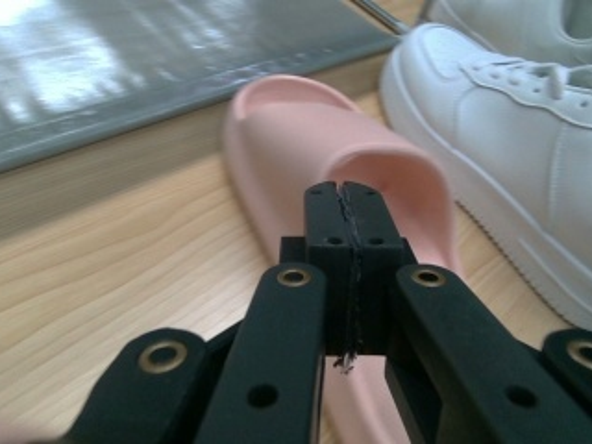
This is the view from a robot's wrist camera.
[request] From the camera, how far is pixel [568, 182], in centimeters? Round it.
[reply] 22 centimeters.
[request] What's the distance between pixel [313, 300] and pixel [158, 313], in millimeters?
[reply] 152 millimeters.
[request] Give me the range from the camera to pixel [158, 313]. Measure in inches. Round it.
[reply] 8 inches.
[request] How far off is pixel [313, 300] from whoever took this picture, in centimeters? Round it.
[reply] 7 centimeters.
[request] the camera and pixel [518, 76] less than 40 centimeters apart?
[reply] Yes.
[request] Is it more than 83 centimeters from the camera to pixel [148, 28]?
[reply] No.
